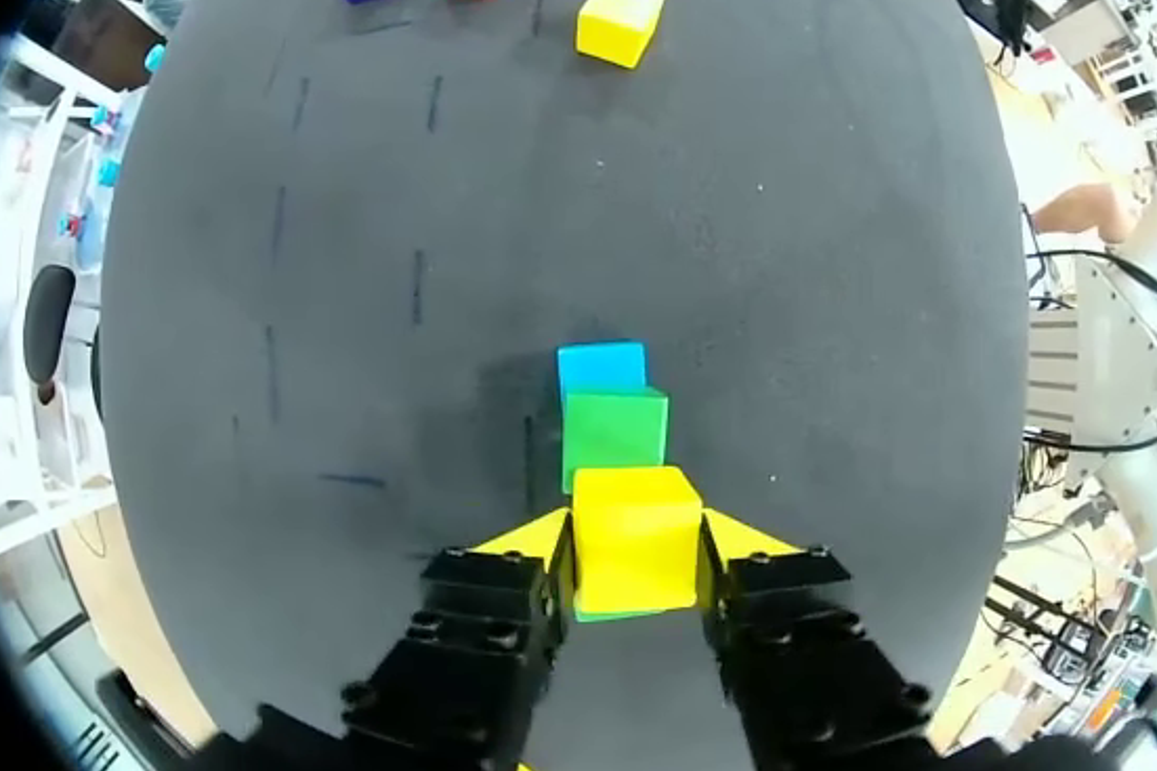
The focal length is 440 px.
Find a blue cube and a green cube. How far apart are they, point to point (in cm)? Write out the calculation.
Blue cube: at (607, 368), depth ≈ 15.4 cm
Green cube: at (612, 431), depth ≈ 12.5 cm
Gap across the image ≈ 1.7 cm
Depth gap = 15.4 - 12.5 = 2.9 cm
Total distance = √(gap across the image² + depth gap²) = √(1.7² + 2.9²) = 3.4 cm
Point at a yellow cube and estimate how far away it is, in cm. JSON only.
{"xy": [622, 11], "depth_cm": 14.9}
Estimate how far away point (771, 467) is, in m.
0.195
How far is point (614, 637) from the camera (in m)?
0.186
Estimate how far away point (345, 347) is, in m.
0.167
